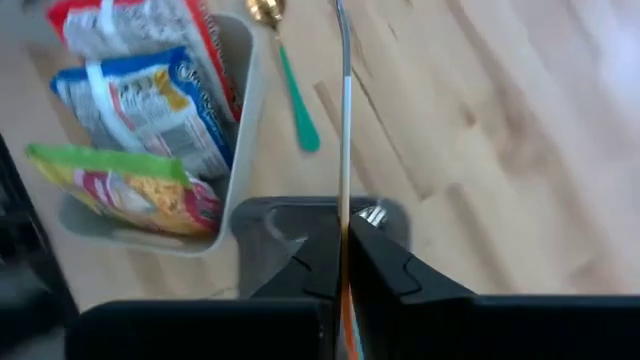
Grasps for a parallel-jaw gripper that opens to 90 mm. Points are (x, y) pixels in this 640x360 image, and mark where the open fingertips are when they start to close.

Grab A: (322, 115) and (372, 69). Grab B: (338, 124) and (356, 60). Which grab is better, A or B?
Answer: A

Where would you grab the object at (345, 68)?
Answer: [[330, 109], [361, 109]]

